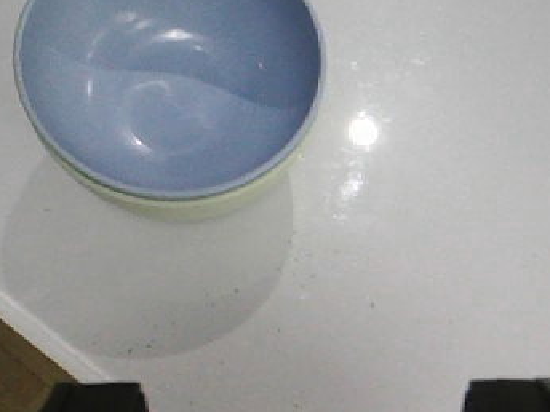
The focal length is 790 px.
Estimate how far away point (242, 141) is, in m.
0.389
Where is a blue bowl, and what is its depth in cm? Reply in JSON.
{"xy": [170, 47], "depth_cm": 39.9}
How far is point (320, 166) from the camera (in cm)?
40.8
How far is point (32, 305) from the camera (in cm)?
37.0
